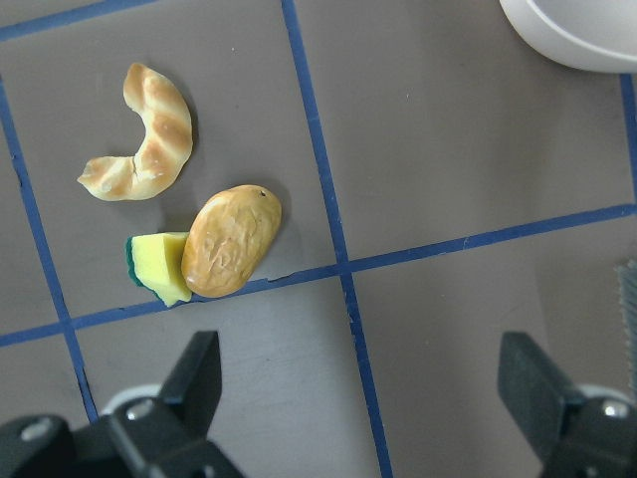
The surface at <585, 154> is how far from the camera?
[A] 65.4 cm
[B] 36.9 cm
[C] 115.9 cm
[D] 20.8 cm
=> [B]
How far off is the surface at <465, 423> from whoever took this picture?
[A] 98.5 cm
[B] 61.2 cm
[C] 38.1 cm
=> [C]
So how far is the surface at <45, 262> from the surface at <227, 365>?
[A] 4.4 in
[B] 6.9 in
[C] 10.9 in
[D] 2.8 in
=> [B]
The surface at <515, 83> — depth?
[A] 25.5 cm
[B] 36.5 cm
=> [B]
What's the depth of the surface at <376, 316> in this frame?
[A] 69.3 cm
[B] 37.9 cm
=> [B]
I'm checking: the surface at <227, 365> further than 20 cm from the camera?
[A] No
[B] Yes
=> [B]
